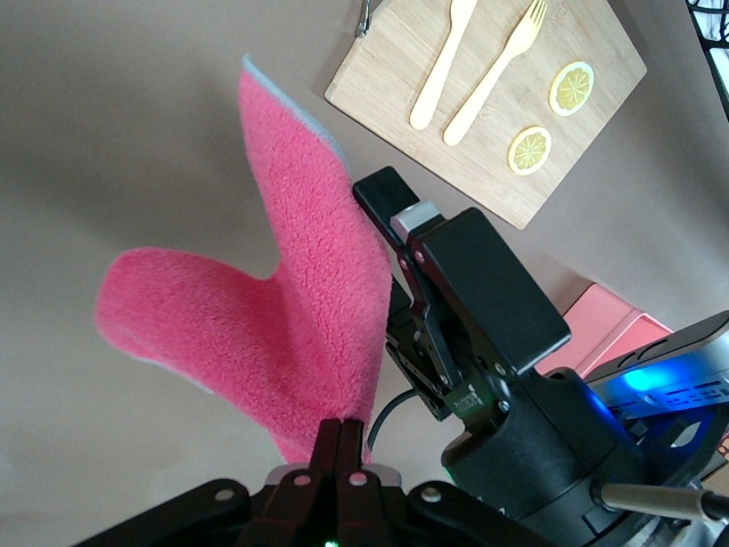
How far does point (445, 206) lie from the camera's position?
55.8 cm

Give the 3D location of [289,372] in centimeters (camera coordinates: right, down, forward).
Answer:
(-3.2, 3.8, 17.9)

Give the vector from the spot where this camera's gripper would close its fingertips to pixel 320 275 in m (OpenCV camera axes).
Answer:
(-0.009, -0.064, 0.015)

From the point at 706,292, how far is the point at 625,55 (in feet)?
2.539

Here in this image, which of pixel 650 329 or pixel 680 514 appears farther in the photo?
pixel 650 329

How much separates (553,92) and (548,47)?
55mm

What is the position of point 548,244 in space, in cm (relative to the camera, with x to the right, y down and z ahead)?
(28.2, -5.3, 68.7)

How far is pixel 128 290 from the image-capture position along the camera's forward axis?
0.195 meters

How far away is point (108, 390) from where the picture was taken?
501 millimetres

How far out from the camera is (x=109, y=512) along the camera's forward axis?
0.618 m

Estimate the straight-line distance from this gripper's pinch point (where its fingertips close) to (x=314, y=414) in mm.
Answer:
15

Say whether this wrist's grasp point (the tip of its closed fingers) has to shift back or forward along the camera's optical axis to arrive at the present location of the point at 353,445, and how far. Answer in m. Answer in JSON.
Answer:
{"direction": "back", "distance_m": 0.024}

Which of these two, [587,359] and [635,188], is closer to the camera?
[635,188]

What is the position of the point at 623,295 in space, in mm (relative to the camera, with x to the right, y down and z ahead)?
(516, 35, 885)

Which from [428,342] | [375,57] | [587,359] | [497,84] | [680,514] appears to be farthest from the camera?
[587,359]

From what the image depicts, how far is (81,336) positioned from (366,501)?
0.453m

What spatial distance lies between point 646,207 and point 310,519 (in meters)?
0.819

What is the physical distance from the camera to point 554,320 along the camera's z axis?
0.567 ft

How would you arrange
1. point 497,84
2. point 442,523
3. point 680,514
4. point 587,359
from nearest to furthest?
point 442,523, point 680,514, point 497,84, point 587,359

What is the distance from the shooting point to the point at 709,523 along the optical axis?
15.3 cm

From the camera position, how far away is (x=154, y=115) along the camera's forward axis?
0.366 metres

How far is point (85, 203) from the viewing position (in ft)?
1.253

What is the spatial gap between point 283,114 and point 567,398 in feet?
0.583

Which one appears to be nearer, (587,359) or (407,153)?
(407,153)

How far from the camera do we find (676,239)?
2.755ft

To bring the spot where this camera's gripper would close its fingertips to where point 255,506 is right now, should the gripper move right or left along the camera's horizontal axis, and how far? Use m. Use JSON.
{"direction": "left", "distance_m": 0.018}

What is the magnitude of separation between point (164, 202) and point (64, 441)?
0.331 m
